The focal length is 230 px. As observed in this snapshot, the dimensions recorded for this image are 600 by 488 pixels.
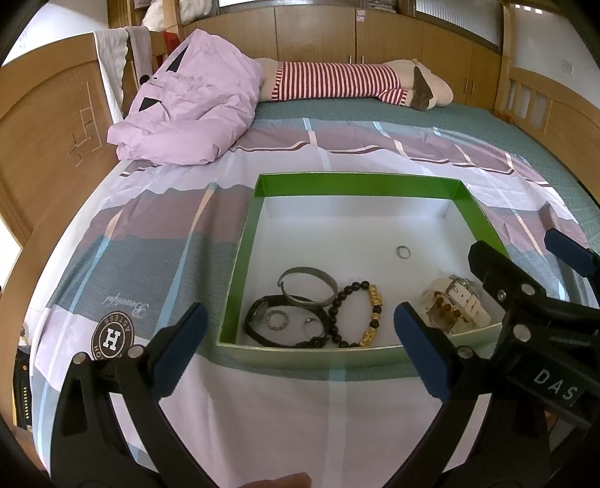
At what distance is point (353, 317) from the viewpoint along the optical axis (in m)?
0.22

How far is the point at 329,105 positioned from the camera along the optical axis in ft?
2.38

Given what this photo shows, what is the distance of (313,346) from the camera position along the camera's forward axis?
0.19 meters

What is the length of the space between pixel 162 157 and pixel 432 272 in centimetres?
53.6

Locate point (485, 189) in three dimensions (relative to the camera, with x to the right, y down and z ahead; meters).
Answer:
(0.394, -0.105, 0.362)

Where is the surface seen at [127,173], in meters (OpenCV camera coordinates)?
(-0.470, -0.177, 0.484)

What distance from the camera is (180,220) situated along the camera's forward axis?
0.33 m

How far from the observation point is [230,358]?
19.4 centimetres

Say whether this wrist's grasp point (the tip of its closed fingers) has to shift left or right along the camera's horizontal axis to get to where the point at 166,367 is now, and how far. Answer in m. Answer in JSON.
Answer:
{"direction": "left", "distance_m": 0.044}

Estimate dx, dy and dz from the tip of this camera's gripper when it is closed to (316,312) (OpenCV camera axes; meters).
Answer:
(0.017, 0.039, 0.089)

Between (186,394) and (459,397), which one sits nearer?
(459,397)

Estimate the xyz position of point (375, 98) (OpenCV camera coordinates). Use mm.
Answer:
(327, -599, 820)

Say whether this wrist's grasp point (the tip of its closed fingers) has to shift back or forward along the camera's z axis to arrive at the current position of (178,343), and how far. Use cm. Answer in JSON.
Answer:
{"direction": "back", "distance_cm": 6.1}

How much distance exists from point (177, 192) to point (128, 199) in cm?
14.2

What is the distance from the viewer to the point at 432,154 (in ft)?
1.49

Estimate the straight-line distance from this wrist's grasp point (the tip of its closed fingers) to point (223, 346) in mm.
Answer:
64

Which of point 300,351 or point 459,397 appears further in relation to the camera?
point 300,351

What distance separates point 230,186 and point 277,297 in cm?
24.6

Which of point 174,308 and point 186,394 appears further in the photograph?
point 174,308

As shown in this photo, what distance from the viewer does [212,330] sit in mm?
213

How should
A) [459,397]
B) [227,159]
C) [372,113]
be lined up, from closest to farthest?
[459,397] → [227,159] → [372,113]

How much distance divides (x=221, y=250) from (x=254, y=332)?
0.13 m

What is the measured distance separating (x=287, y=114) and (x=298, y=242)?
539 millimetres

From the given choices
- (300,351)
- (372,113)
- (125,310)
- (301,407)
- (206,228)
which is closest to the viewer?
(300,351)

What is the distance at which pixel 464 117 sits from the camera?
2.479 ft

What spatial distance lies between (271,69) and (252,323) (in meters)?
0.90

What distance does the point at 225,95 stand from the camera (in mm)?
484
